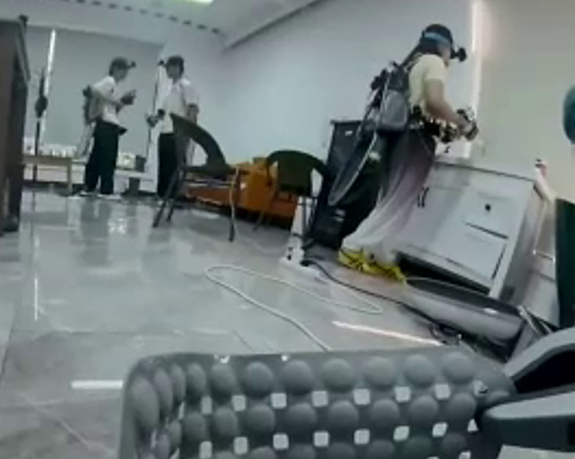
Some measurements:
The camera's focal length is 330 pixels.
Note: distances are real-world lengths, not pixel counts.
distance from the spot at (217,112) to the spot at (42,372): 18.1 feet.
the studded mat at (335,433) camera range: 0.6 feet.
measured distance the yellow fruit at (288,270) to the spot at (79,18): No yellow fruit in view.
